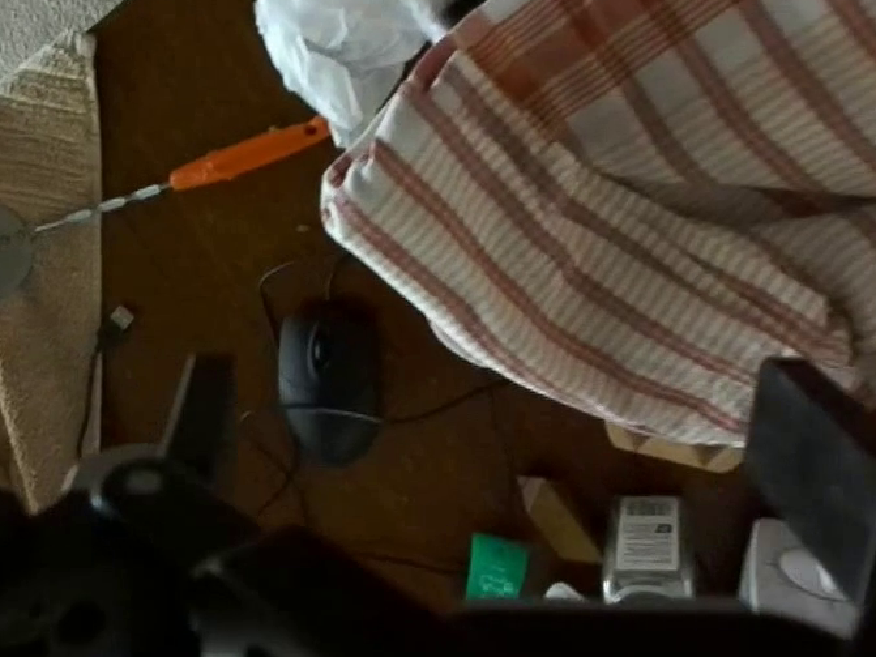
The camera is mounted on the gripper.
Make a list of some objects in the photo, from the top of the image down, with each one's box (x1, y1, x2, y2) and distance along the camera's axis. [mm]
1. black computer mouse: [277, 300, 381, 466], 550 mm
2. wooden block: [606, 423, 744, 473], 529 mm
3. wooden block: [518, 477, 602, 564], 558 mm
4. green object: [465, 533, 530, 600], 575 mm

